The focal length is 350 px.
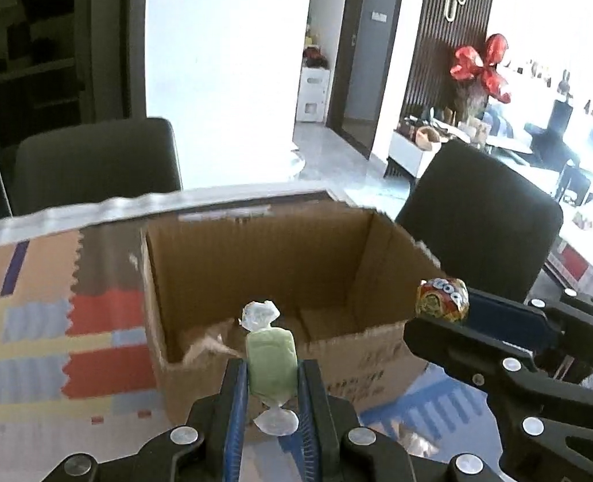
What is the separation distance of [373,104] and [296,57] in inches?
87.39

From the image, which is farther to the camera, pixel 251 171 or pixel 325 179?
pixel 325 179

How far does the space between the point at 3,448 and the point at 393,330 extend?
38.3 centimetres

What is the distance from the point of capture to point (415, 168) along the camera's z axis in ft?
7.703

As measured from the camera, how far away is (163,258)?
0.301 meters

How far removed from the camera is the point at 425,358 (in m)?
0.130

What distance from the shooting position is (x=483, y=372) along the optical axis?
0.344ft

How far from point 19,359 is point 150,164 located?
49.9 cm

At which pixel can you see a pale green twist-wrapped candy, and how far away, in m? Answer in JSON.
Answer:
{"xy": [271, 370], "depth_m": 0.117}

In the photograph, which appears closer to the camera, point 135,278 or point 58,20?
point 135,278

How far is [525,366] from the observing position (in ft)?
0.324

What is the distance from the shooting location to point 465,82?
2312 millimetres

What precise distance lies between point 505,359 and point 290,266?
273 mm

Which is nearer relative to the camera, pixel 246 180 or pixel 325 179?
pixel 246 180

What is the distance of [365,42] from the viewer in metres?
3.129

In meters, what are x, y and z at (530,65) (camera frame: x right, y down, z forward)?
(2.107, -1.632, 2.375)

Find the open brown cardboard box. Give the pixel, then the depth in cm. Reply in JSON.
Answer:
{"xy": [219, 263], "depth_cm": 32.9}

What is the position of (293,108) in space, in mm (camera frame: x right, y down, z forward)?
(-8, -561, 1424)

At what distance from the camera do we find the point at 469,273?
0.757 m
